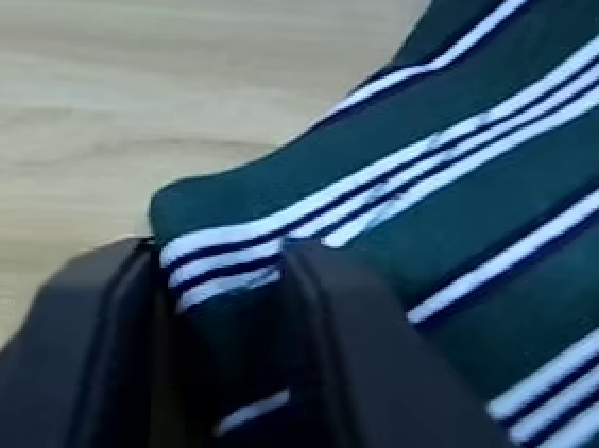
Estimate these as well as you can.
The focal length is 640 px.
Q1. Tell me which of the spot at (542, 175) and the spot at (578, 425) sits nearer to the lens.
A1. The spot at (578, 425)

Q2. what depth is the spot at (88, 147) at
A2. 0.118 metres

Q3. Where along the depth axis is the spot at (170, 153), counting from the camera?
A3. 0.118 metres

